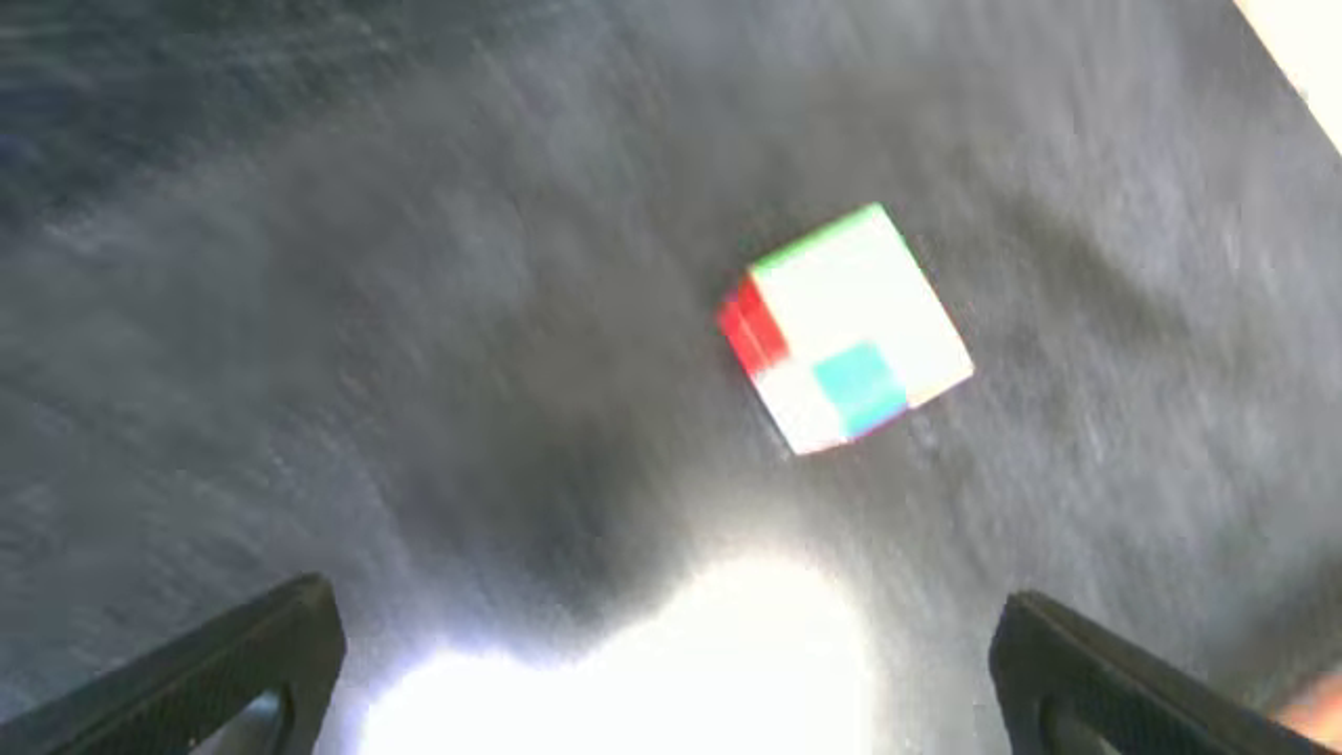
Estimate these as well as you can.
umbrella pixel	not in frame
gripper opening for the cube (inches)	3
